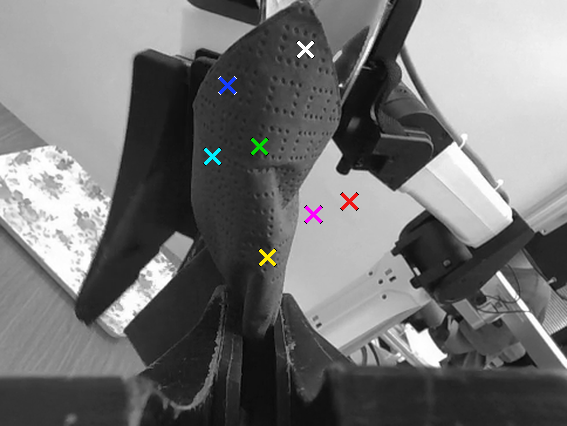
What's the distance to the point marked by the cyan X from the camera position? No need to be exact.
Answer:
0.11 m
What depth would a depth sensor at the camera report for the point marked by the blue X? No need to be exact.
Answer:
0.09 m
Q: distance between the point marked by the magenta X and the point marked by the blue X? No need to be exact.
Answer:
0.77 m
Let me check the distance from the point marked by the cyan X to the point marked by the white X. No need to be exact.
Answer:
0.03 m
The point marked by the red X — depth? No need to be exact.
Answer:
0.84 m
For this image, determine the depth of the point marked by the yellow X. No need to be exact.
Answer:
0.11 m
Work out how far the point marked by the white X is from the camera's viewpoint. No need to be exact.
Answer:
0.09 m
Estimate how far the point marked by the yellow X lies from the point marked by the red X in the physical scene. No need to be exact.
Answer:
0.74 m
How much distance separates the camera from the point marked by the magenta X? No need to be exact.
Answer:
0.85 m
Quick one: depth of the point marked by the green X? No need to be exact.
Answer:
0.10 m
